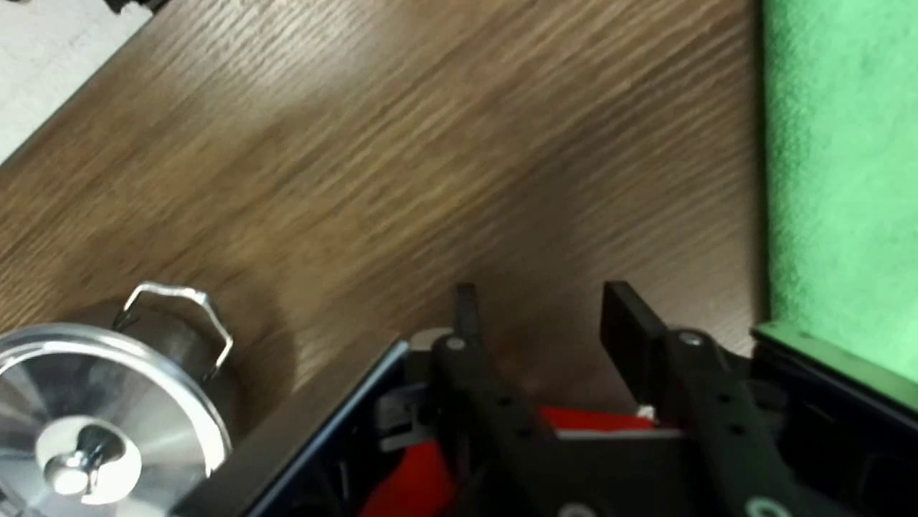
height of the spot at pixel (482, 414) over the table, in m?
about 0.103 meters
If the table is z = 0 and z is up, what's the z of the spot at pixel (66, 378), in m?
about 0.032 meters
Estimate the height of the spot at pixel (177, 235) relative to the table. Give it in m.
about 0.000 meters
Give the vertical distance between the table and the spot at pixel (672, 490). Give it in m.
about 0.114 meters
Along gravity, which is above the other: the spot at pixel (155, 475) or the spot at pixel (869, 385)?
the spot at pixel (869, 385)
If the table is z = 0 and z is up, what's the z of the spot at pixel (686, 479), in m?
about 0.111 meters
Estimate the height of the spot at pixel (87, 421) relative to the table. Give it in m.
about 0.033 meters
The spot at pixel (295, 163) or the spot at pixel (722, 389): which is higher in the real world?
the spot at pixel (722, 389)
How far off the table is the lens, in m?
about 0.181 meters
